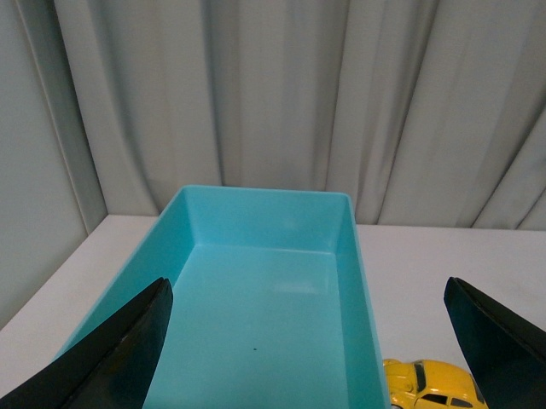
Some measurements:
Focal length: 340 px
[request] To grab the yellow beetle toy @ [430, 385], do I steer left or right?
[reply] right
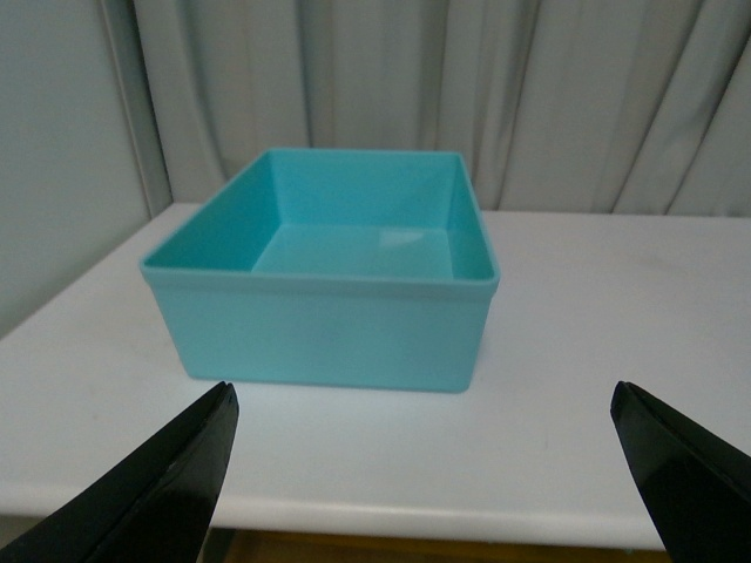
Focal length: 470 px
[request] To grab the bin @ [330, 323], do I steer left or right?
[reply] left
